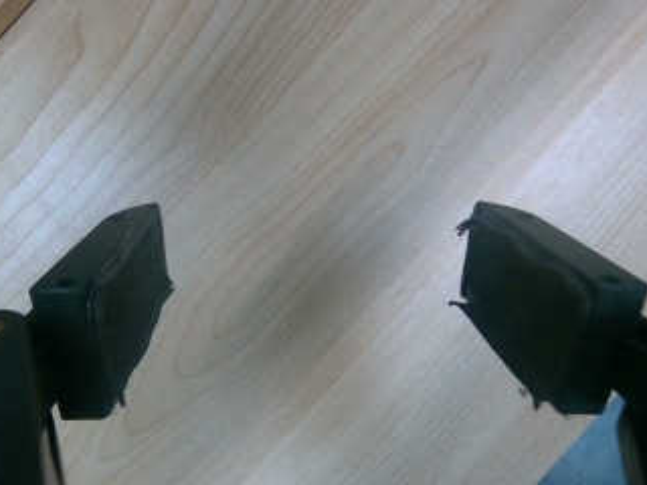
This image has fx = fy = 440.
Estimate depth: point 110,79. Use centimetres. Roughly is fine. Just the number. 17
Please report the distance between the lens and point 43,39. Use centimetres. Roughly is fine. Just the number. 17
How far is point 33,53 from me, looking through this camera? Use centimetres. Roughly is fine. Just the number. 17
